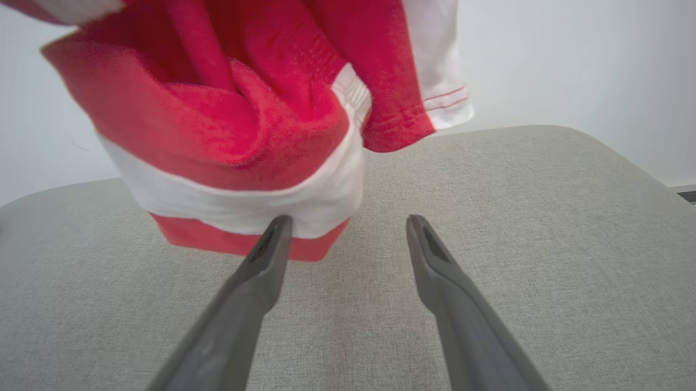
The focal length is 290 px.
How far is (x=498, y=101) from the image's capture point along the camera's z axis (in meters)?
0.556

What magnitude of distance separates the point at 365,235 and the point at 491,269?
0.115 metres

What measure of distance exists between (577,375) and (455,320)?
184 millimetres

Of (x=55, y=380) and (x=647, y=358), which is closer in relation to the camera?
(x=647, y=358)

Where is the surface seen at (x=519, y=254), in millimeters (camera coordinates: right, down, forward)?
(149, 51, 246)

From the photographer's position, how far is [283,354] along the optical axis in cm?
21.1

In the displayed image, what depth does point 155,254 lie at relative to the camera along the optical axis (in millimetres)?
303

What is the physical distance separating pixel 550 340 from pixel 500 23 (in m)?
0.504

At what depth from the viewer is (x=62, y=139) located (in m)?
0.633

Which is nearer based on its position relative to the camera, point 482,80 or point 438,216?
point 438,216

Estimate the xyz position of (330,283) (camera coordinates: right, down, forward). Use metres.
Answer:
(-0.015, 0.075, 0.247)

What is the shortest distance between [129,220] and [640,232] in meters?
0.553

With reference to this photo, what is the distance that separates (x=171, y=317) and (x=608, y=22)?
0.759 metres

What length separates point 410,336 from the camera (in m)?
0.208

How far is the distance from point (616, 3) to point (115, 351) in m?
0.813

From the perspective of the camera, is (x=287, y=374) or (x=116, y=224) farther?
(x=116, y=224)

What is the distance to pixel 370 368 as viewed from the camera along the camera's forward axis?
0.645ft

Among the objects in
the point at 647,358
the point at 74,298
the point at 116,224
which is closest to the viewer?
the point at 647,358

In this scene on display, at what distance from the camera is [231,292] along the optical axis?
0.075 m

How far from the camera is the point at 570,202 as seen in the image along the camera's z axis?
0.288m

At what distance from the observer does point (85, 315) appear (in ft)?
0.839

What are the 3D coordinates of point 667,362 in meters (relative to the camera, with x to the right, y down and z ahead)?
(0.211, 0.111, 0.171)

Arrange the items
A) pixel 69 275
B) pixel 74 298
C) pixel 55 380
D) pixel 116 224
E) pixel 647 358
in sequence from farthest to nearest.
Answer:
pixel 116 224 → pixel 69 275 → pixel 74 298 → pixel 55 380 → pixel 647 358
